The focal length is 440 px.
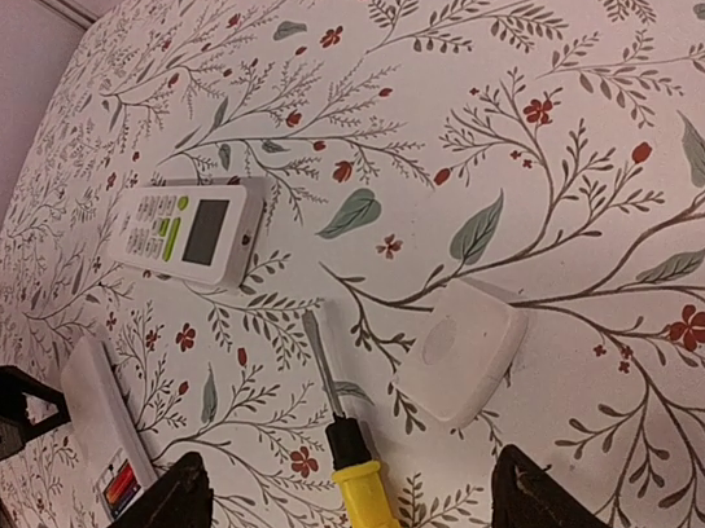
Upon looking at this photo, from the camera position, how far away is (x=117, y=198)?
331 mm

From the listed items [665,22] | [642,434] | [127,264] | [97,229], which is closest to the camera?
[642,434]

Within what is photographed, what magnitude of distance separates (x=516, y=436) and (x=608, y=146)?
0.115 metres

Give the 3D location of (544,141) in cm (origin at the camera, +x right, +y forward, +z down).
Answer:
(7.8, 16.4, -4.9)

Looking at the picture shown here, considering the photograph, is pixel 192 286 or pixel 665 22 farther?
pixel 192 286

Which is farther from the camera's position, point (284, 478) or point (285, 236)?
point (285, 236)

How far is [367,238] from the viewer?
0.640 feet

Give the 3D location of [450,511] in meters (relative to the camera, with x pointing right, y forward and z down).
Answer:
(0.036, 0.145, 0.092)

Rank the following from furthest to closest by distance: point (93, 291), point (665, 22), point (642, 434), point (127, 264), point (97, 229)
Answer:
point (97, 229) → point (93, 291) → point (127, 264) → point (665, 22) → point (642, 434)

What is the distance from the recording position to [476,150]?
17.9 cm

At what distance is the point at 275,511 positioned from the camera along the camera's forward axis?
181mm

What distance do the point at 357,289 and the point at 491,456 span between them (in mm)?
89

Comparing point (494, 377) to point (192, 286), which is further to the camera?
point (192, 286)

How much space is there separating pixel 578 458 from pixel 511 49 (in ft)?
0.574

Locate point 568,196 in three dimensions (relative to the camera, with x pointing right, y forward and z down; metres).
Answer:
(0.082, 0.154, -0.025)

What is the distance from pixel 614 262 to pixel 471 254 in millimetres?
56

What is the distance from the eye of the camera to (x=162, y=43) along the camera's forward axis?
0.382m

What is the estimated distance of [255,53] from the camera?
283mm

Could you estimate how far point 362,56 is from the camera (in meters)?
0.228

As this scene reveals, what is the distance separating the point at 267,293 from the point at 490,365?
4.57 inches

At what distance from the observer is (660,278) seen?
0.129 meters

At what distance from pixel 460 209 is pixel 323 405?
0.101 meters

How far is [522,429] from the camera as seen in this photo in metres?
0.141
